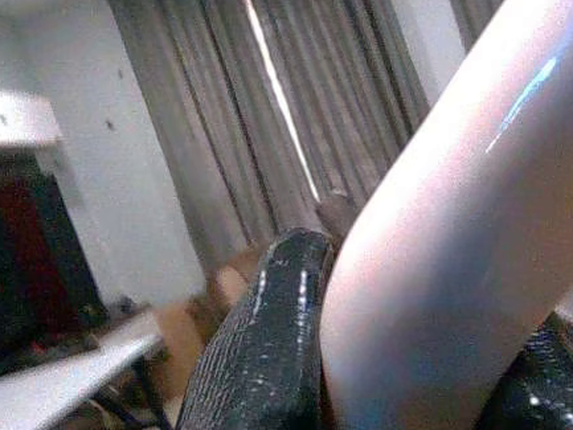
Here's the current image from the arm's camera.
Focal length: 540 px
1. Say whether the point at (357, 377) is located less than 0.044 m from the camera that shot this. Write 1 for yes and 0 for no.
0
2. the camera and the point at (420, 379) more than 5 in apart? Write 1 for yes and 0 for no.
0
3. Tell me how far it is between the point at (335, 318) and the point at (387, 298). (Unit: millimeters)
8 mm
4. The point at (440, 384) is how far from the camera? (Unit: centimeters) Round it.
6 cm
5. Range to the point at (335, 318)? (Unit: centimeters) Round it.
6 cm
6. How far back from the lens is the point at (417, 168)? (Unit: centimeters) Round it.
6 cm
